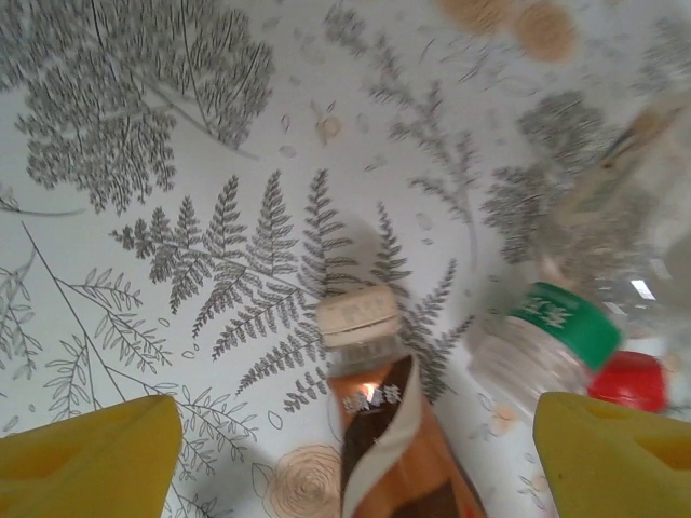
Q: hand lined up w/ the brown Nescafe bottle to within 40 millimetres?
1. Yes
2. No
A: 2
Q: What is the depth value of the green label at (565, 315)?
1. 158 millimetres
2. 88 millimetres
A: 1
Q: Compute the distance along the gripper's forward axis from the finger tips to the brown Nescafe bottle.
A: 29 millimetres.
Q: In the left-right direction, how far is the green label at (565, 315) from the fingers?
1. 80 millimetres left
2. 80 millimetres right
A: 2
